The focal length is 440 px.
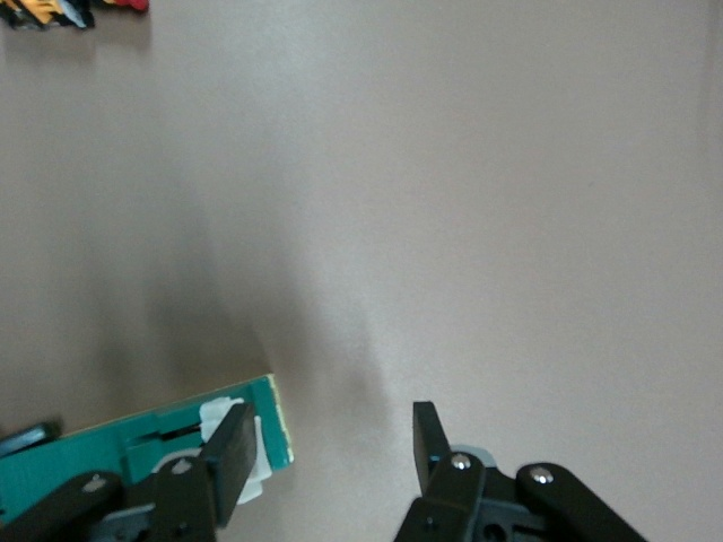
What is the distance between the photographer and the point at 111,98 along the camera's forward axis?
24.3cm

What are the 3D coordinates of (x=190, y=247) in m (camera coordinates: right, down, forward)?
(-0.095, -0.014, 0.238)

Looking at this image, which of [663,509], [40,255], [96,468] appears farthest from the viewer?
[663,509]

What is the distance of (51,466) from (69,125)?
17.5cm

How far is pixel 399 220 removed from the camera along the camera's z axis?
0.26 m

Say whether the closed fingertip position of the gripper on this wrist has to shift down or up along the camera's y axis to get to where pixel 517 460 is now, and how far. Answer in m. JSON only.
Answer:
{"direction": "down", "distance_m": 0.046}

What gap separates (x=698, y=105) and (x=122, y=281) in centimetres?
38.1

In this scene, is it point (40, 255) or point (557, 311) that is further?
point (557, 311)

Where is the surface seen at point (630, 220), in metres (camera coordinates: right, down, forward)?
(0.170, -0.033, 0.276)

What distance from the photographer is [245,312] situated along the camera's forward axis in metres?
0.24

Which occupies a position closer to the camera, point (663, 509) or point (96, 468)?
point (96, 468)

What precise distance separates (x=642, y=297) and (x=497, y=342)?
100 mm

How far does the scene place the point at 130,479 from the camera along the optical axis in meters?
0.18

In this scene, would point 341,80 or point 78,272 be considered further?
point 341,80

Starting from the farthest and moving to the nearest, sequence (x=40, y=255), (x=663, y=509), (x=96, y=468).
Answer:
(x=663, y=509)
(x=40, y=255)
(x=96, y=468)

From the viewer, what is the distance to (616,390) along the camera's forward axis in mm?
259

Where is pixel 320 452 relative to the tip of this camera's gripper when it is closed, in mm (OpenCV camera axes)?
(-13, 36, 67)

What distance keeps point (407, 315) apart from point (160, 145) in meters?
0.17

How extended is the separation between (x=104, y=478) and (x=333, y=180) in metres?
0.18

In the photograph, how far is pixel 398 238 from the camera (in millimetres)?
254

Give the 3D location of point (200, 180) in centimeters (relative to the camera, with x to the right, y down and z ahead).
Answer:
(-9.2, -5.2, 24.4)

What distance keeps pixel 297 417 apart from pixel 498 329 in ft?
0.41

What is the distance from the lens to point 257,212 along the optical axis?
0.805ft

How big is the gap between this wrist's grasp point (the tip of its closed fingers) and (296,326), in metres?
0.09

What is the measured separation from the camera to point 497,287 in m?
0.26

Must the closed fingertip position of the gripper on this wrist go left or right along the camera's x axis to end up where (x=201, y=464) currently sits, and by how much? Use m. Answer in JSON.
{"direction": "left", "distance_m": 0.033}

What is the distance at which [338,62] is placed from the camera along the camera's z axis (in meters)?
0.27
